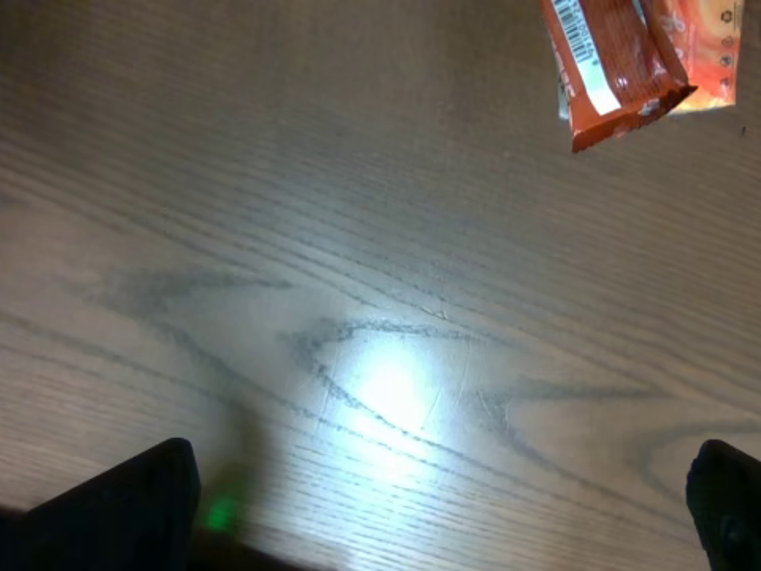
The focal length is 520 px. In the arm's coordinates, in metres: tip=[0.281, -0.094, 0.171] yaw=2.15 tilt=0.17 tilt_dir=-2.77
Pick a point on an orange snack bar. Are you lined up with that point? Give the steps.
Orange snack bar: pixel (612, 103)
Spot straight below the gripper: (427, 251)
Offset right in the image ≈ 0.072 m
Offset up in the image ≈ 0.071 m
Image right, in the arm's axes = (cos(yaw), sin(yaw)) = (cos(2.15), sin(2.15)) = (-0.547, 0.837)
Image up, in the arm's axes = (-sin(yaw), cos(yaw)) = (-0.837, -0.547)
Move = offset right × image right + offset up × image up = 0.072 × (-0.547, 0.837) + 0.071 × (-0.837, -0.547) = (-0.099, 0.021) m
New position = tip + move = (0.281, -0.094) + (-0.099, 0.021) = (0.182, -0.073) m
Length of the move = √((-0.099)² + 0.021²) = 0.101 m
Lined up (within 0.02 m)? 0.101 ≥ 0.02, so no
